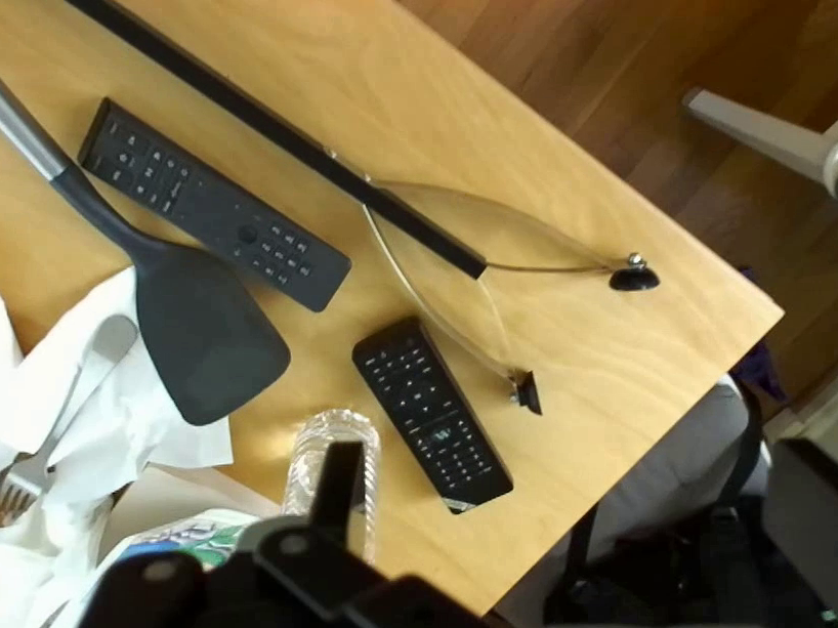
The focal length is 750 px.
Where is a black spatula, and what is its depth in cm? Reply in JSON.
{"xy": [216, 346], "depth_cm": 50.9}
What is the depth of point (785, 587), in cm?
86.4
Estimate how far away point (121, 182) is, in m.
0.471
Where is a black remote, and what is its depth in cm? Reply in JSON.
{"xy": [134, 160], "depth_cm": 46.5}
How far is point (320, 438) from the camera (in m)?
0.539
